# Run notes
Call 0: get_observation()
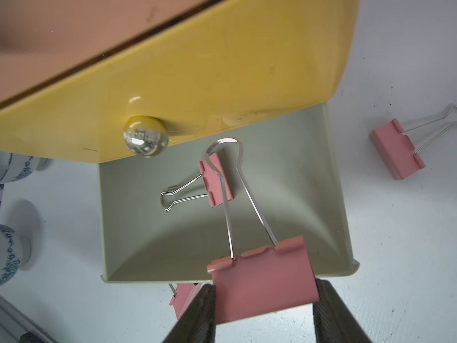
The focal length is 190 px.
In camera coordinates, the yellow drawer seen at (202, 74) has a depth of seven centimetres.
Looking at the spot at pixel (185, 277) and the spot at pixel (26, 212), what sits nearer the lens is the spot at pixel (185, 277).
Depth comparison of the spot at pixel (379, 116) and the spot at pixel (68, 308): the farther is the spot at pixel (68, 308).
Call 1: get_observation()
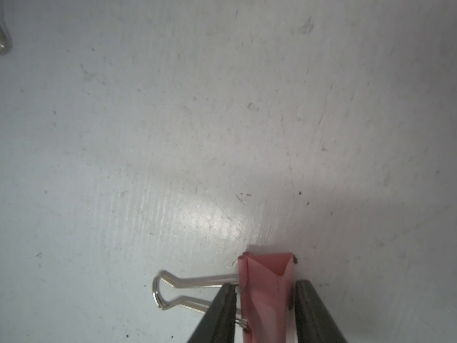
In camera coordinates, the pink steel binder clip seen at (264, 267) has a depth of eight centimetres.
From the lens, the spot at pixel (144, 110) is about ten centimetres away.
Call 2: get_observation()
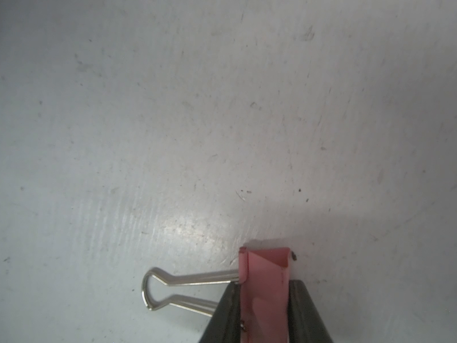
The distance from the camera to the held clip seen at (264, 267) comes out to eight centimetres.
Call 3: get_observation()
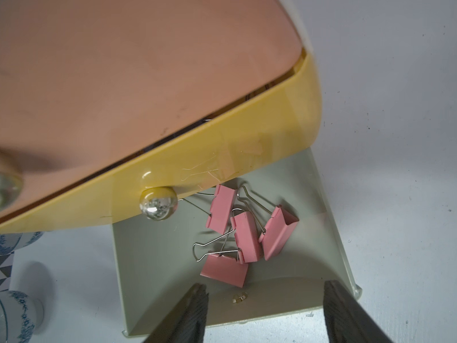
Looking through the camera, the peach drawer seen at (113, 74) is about five centimetres away.
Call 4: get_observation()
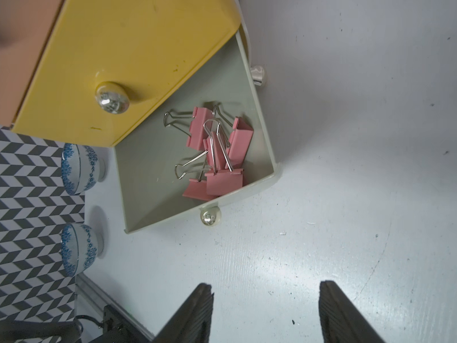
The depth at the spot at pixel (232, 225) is twenty-six centimetres.
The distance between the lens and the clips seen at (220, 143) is twenty-three centimetres.
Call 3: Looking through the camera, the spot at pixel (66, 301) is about thirty-six centimetres away.
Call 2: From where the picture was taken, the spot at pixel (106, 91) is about ten centimetres away.
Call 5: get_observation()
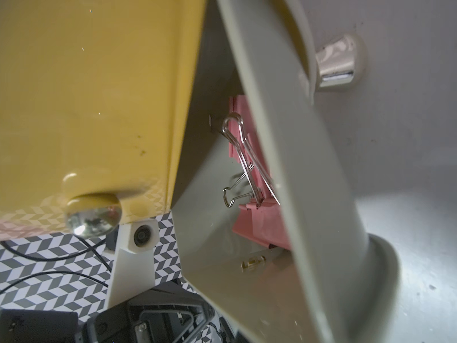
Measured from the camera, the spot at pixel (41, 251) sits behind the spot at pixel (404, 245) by forty-five centimetres.
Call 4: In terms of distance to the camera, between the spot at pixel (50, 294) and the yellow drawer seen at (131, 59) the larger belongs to the spot at pixel (50, 294).
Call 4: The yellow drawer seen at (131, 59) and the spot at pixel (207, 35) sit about six centimetres from each other.
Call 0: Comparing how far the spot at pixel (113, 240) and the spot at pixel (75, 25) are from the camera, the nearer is the spot at pixel (75, 25).
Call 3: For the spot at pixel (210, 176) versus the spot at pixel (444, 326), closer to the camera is the spot at pixel (210, 176).
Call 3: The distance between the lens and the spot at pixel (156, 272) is twenty-three centimetres.
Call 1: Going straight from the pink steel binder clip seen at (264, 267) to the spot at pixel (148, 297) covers eight centimetres.
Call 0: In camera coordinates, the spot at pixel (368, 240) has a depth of eighteen centimetres.
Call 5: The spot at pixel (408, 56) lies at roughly eight centimetres from the camera.
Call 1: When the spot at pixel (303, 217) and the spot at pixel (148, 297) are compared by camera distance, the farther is the spot at pixel (148, 297).
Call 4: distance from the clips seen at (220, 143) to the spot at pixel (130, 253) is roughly thirty-two centimetres
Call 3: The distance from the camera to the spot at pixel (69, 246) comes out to thirty-seven centimetres.
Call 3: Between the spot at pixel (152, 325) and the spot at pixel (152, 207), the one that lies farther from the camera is the spot at pixel (152, 325).
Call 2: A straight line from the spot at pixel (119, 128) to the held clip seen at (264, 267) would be nine centimetres long.
